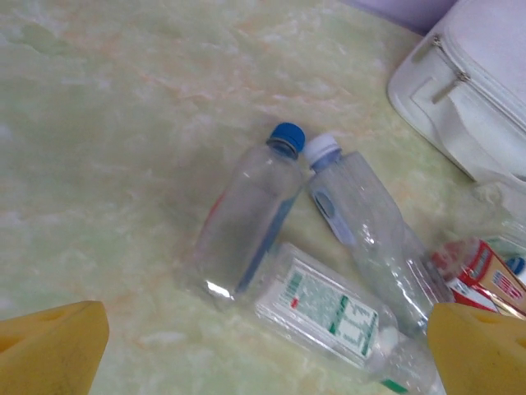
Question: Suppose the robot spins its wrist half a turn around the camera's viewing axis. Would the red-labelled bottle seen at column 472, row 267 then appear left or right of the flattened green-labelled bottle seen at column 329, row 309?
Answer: Left

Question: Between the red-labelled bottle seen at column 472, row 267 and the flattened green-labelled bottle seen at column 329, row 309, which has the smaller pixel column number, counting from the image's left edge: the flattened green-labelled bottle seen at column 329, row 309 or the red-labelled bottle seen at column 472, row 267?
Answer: The flattened green-labelled bottle

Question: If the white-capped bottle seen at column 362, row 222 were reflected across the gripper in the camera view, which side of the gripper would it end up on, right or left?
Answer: Left

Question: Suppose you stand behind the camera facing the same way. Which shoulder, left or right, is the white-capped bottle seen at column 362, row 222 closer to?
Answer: Right

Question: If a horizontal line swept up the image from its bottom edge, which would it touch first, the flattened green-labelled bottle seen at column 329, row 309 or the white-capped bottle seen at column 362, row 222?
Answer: The flattened green-labelled bottle

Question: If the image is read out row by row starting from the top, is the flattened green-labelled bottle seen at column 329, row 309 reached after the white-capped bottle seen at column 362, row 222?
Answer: Yes

